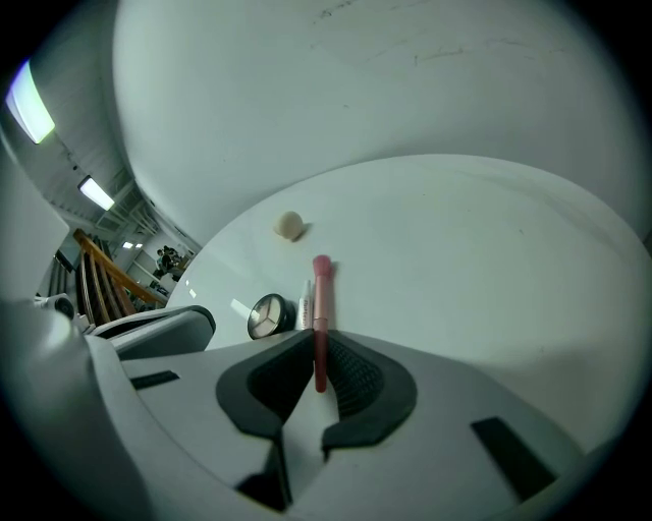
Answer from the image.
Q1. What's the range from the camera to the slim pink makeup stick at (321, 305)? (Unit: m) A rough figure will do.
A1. I'd estimate 0.13 m.

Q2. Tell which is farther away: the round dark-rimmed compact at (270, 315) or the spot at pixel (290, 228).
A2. Looks like the spot at pixel (290, 228).

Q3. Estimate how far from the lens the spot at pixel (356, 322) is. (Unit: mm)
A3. I'd estimate 113 mm.

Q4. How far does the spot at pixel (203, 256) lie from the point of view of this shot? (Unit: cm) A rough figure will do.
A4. 53 cm or so.

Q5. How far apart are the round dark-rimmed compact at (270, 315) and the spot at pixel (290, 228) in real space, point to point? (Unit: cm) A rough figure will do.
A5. Estimated: 13 cm.

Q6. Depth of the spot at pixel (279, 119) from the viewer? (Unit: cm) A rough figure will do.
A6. Somewhere near 31 cm.

